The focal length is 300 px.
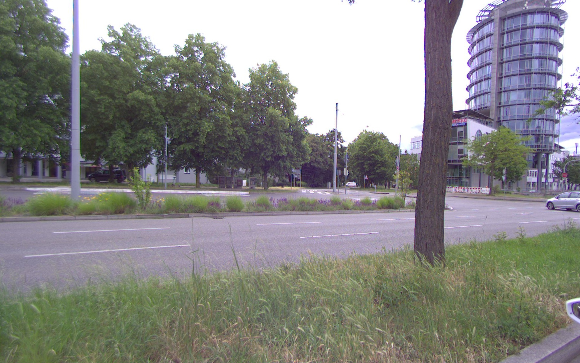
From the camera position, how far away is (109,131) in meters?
29.7

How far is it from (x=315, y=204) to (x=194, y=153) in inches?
798

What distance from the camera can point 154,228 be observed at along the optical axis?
9.05m

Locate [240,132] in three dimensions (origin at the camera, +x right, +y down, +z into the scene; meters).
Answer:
(-5.57, -5.26, 32.06)

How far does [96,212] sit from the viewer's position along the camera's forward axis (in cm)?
1158

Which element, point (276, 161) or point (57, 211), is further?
point (276, 161)

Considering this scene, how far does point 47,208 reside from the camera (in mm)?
11008

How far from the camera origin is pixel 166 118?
95.2ft

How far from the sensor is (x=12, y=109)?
21.6m

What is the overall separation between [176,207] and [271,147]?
19.3 meters

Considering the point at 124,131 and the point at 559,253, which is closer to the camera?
the point at 559,253

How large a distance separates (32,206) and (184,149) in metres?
19.3

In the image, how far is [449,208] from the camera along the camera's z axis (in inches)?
830

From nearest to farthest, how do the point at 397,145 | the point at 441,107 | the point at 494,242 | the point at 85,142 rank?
the point at 441,107 < the point at 494,242 < the point at 85,142 < the point at 397,145

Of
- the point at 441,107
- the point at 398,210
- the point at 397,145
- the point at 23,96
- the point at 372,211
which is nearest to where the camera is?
the point at 441,107

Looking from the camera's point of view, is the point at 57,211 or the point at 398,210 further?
the point at 398,210

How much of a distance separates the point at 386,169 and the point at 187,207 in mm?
49964

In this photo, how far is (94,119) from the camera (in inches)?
1066

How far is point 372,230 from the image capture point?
986cm

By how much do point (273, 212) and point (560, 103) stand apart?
1200 centimetres

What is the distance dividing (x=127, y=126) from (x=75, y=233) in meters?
22.8

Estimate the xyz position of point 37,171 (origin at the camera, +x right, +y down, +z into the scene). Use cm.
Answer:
(-3987, -187, 4644)

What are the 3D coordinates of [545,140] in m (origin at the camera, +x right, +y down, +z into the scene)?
(62.10, -10.13, 73.04)
